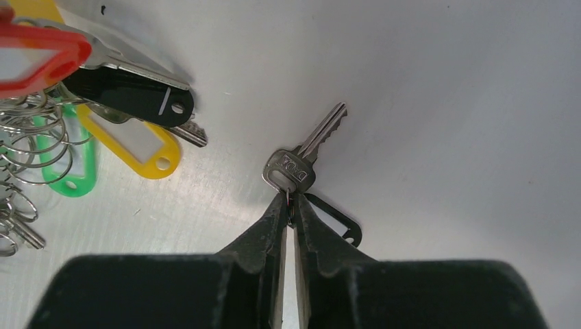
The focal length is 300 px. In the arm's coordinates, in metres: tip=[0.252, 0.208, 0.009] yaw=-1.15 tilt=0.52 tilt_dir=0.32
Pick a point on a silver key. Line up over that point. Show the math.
Silver key: at (302, 161)
Where the gripper would land: (289, 196)
Offset right in the picture ≈ 0.006 m
Offset up in the picture ≈ 0.019 m
Picture right, in the arm's axes = (cos(yaw), sin(yaw)) = (cos(-1.15), sin(-1.15)) = (0.408, -0.913)
Picture up, in the arm's axes = (-sin(yaw), cos(yaw)) = (0.913, 0.408)
Move = offset right × picture right + offset up × picture up = 0.006 × (0.408, -0.913) + 0.019 × (0.913, 0.408) = (0.020, 0.002) m
Goal = tip + move = (0.252, 0.208) + (0.020, 0.002) = (0.272, 0.210) m
Length of the move = √(0.020² + 0.002²) = 0.02010 m
Lined up before the move (within 0.02 m)? 0.02010 ≥ 0.02, so no
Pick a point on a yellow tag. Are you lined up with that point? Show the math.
Yellow tag: at (133, 148)
Where the gripper would land: (289, 196)
Offset right in the picture ≈ -0.071 m
Offset up in the picture ≈ 0.028 m
Picture right, in the arm's axes = (cos(yaw), sin(yaw)) = (cos(-1.15), sin(-1.15)) = (0.408, -0.913)
Picture up, in the arm's axes = (-sin(yaw), cos(yaw)) = (0.913, 0.408)
Move = offset right × picture right + offset up × picture up = -0.071 × (0.408, -0.913) + 0.028 × (0.913, 0.408) = (-0.003, 0.076) m
Goal = tip + move = (0.252, 0.208) + (-0.003, 0.076) = (0.249, 0.284) m
Length of the move = √((-0.003)² + 0.076²) = 0.076 m
Lined up (within 0.02 m)? 0.076 ≥ 0.02, so no
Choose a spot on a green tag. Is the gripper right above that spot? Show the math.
Green tag: at (82, 185)
Where the gripper would land: (289, 196)
Offset right in the picture ≈ -0.100 m
Offset up in the picture ≈ 0.010 m
Picture right, in the arm's axes = (cos(yaw), sin(yaw)) = (cos(-1.15), sin(-1.15)) = (0.408, -0.913)
Picture up, in the arm's axes = (-sin(yaw), cos(yaw)) = (0.913, 0.408)
Move = offset right × picture right + offset up × picture up = -0.100 × (0.408, -0.913) + 0.010 × (0.913, 0.408) = (-0.032, 0.095) m
Goal = tip + move = (0.252, 0.208) + (-0.032, 0.095) = (0.220, 0.303) m
Length of the move = √((-0.032)² + 0.095²) = 0.100 m
Lined up (within 0.02 m)? 0.100 ≥ 0.02, so no
